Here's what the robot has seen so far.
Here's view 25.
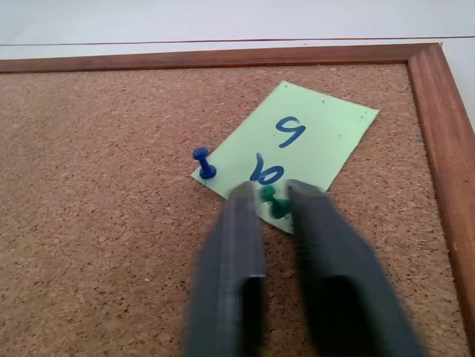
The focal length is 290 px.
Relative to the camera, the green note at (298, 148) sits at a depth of 13.3 centimeters.
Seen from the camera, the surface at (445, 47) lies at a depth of 18.1 centimeters.
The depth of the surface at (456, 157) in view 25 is 11.8 centimeters.
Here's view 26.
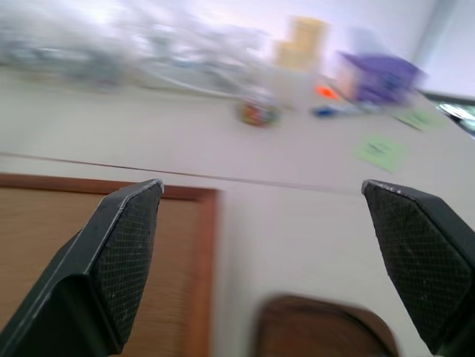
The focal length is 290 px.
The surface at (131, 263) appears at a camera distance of 7.3 centimeters.
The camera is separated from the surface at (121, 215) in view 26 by 6.9 centimeters.
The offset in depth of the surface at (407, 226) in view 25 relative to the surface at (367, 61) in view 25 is -6.6 centimeters.
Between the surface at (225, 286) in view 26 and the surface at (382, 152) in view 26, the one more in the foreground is the surface at (225, 286) in view 26.
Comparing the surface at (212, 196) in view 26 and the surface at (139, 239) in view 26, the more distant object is the surface at (212, 196) in view 26.
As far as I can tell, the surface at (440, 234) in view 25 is 10.1 centimeters from the camera.
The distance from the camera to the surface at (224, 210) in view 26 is 27.5 centimeters.
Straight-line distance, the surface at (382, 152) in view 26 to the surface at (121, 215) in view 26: 40.2 centimeters.
